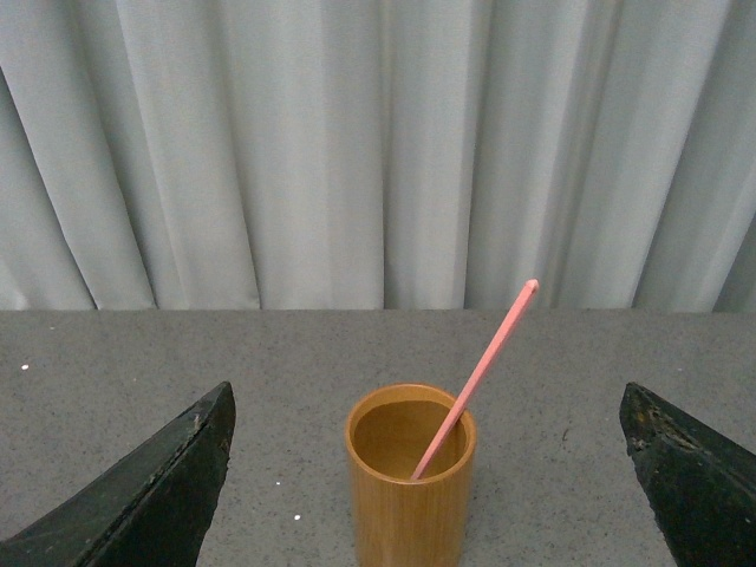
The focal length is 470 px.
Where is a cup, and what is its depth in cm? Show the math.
Pixel: (408, 520)
Edge pixels: (351, 475), (470, 475)
Size in pixels = 470 - 351 = 119 px
Physical size ≈ 7.2 cm
Distance = focal length * physical size / size in pixels = 470 * 7.2 / 119 = 28.4 cm
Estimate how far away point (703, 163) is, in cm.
59.5
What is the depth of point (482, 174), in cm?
59.3
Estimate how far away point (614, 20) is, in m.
0.51
